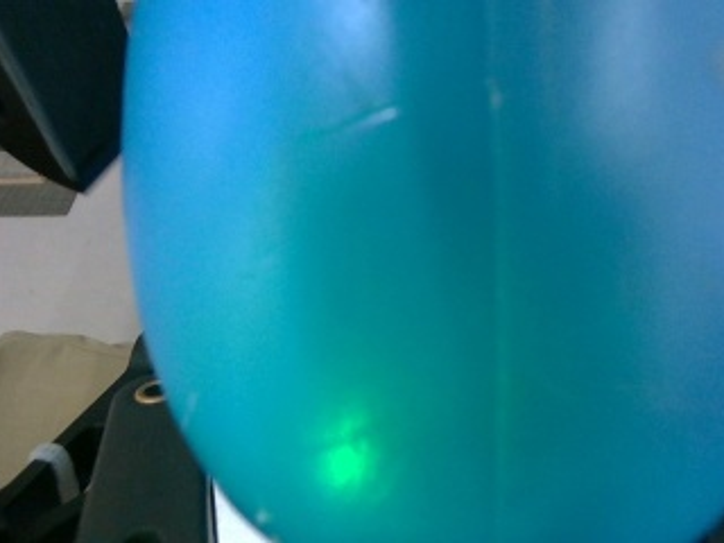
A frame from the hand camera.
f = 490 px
Of the spot at pixel x=331, y=75 and the spot at pixel x=93, y=256, which lies nearer to the camera?

the spot at pixel x=331, y=75

Where along the depth axis is the spot at pixel x=39, y=351, counting from the camera (cm)? Write numbers in words.

forty-two centimetres

please estimate depth for the spot at pixel x=28, y=209
Report lengths in cm. Write numbers in words.

one hundred forty-one centimetres

